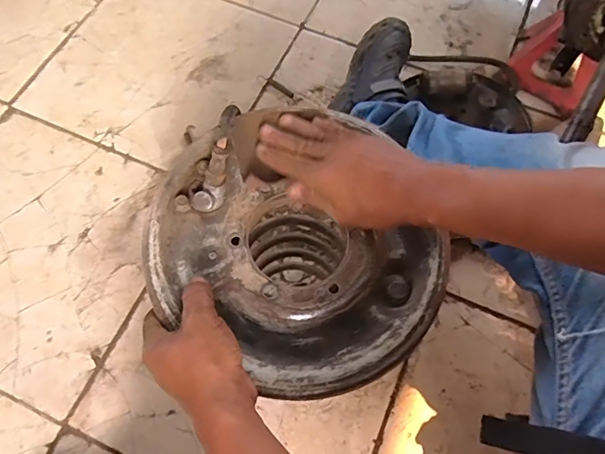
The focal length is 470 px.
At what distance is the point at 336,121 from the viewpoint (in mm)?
457

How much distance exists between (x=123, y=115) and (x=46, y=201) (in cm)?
19.6

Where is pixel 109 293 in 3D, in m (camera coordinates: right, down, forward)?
(-0.288, 0.099, 0.695)

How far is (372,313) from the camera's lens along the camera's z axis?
1.361ft

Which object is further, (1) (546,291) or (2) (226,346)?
(1) (546,291)

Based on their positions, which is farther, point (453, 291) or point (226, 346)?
point (453, 291)

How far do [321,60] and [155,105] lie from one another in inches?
12.87

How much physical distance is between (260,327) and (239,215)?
0.104 m

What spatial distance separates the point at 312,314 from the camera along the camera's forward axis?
407mm

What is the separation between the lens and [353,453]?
63.9 cm

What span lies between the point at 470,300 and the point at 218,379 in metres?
0.516

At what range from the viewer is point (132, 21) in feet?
3.037

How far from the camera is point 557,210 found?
31.3cm

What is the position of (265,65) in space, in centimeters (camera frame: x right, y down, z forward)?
(-7.1, -30.7, 88.7)

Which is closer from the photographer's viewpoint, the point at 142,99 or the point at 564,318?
the point at 564,318

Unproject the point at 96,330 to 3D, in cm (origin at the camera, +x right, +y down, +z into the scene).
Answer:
(-30.6, 15.4, 69.3)

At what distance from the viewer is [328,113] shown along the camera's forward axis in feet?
1.530

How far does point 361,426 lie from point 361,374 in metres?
0.312

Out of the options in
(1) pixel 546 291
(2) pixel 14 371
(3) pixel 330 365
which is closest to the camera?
(3) pixel 330 365

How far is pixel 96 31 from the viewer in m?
0.926

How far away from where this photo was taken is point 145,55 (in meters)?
0.900

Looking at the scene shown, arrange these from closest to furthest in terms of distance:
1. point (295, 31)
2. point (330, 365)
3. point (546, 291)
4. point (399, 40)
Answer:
1. point (330, 365)
2. point (546, 291)
3. point (399, 40)
4. point (295, 31)

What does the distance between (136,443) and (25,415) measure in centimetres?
16.2
